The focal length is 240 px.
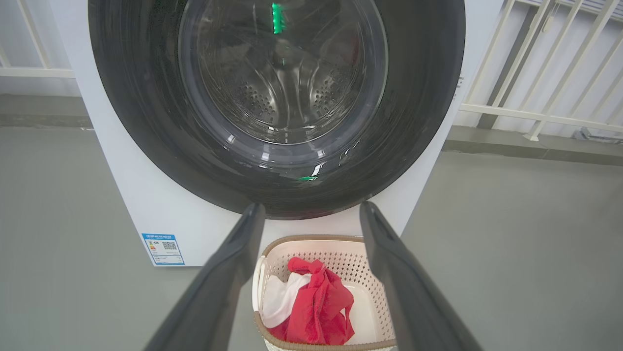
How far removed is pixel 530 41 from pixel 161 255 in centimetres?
180.0

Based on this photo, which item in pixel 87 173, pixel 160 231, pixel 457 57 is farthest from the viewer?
pixel 87 173

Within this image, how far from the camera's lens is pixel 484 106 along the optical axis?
1.388 metres

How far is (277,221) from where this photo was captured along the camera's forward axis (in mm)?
546

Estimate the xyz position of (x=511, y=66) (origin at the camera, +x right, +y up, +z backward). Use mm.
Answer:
(1074, 587, -1271)

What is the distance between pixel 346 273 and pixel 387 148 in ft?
1.139

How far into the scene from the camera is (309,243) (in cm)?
56.2

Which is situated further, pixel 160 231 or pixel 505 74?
pixel 505 74

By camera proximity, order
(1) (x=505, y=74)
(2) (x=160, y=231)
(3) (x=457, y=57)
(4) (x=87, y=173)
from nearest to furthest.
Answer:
(3) (x=457, y=57)
(2) (x=160, y=231)
(4) (x=87, y=173)
(1) (x=505, y=74)

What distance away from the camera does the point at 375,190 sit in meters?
0.473

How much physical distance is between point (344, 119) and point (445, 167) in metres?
1.042

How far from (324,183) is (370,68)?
217 mm

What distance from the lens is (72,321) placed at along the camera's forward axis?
0.429 metres

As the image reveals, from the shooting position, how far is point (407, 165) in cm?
44.8

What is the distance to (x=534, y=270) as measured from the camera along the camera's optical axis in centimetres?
77.2

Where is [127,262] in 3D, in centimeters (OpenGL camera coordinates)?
(-43.5, -20.6, -54.9)

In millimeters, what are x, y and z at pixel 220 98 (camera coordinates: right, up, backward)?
(-155, 132, -417)

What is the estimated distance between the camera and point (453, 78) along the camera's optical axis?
0.364 m

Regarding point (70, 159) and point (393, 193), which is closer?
point (393, 193)

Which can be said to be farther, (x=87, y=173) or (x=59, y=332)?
(x=87, y=173)

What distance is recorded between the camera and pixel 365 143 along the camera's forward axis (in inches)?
17.78

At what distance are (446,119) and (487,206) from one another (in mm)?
863

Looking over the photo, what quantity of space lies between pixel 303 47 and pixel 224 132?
19.8cm
